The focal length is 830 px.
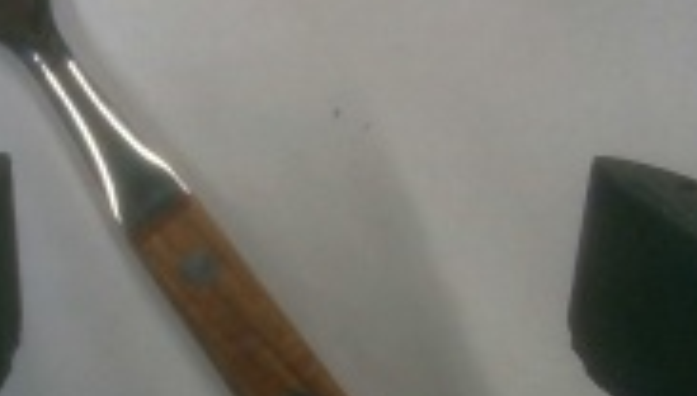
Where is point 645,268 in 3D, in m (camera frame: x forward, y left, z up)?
(0.087, -0.029, -0.007)

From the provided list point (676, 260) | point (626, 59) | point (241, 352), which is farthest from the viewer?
point (626, 59)

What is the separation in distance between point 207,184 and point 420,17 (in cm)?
4.9

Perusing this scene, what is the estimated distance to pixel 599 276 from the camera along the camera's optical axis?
9.3 cm

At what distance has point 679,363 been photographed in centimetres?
8.5

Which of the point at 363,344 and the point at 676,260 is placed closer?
the point at 676,260

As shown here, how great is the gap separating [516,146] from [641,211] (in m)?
0.065

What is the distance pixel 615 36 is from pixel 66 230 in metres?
0.103

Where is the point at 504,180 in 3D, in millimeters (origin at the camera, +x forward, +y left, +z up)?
(150, -26, 3)

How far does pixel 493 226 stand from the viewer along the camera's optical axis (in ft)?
0.489

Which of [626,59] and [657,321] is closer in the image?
[657,321]

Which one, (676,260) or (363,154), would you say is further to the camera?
(363,154)

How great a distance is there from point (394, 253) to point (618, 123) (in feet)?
0.150

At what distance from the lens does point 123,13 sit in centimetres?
14.4

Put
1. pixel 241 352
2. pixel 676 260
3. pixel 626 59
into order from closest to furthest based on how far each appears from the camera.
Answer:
pixel 676 260, pixel 241 352, pixel 626 59

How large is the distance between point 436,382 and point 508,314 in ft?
0.056

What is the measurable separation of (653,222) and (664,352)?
1.3 centimetres

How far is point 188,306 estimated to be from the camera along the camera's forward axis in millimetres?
130

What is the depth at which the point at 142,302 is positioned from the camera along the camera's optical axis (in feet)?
0.461

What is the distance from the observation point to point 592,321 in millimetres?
94

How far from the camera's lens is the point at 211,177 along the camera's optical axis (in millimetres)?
144

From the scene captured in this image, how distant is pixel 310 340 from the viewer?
0.144 m

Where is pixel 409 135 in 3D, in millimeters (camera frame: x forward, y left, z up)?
(149, -10, 11)
